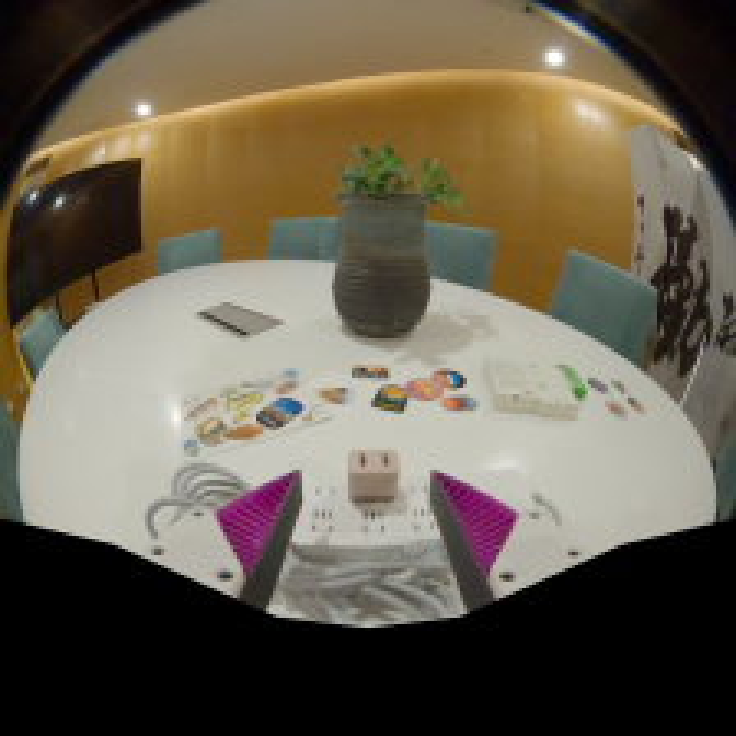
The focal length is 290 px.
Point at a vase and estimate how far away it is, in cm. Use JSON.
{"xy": [382, 284], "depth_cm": 49.1}
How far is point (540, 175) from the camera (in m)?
1.60
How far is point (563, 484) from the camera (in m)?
0.26
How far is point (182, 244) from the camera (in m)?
1.45
